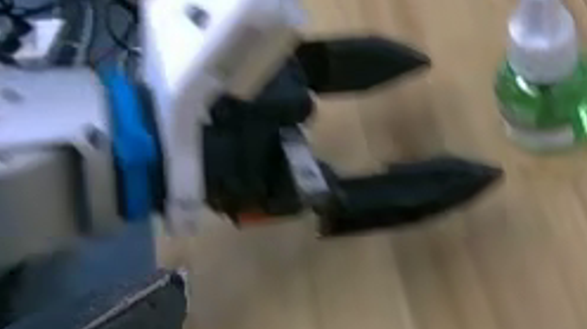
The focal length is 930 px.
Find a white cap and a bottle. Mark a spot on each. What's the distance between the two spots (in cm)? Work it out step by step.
White cap: at (543, 31), depth ~ 37.2 cm
Bottle: at (543, 86), depth ~ 39.0 cm
Gap in the image plane ~ 2.0 cm
Depth gap = 39.0 - 37.2 = 1.8 cm
Straight-line distance = sqrt(gap in the image plane**2 + depth gap**2) = sqrt(2.0**2 + 1.8**2) = 2.7 cm
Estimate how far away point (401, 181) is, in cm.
36.1
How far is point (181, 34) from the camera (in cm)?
31.2
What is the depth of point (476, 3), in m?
0.502
